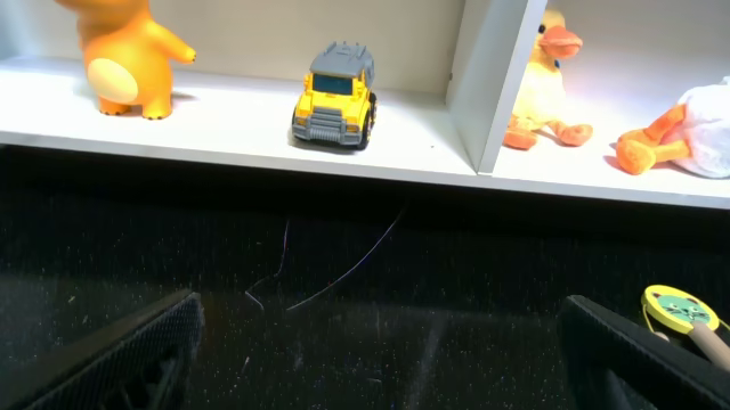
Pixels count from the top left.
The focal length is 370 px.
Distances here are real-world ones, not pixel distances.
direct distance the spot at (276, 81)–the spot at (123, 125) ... 7.3 inches
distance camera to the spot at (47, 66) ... 16.8 inches
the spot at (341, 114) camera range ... 11.2 inches
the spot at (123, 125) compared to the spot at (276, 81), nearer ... the spot at (123, 125)
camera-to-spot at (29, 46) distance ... 17.5 inches
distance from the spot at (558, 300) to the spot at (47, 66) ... 23.5 inches
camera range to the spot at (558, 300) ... 12.6 inches
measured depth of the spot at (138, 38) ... 11.7 inches
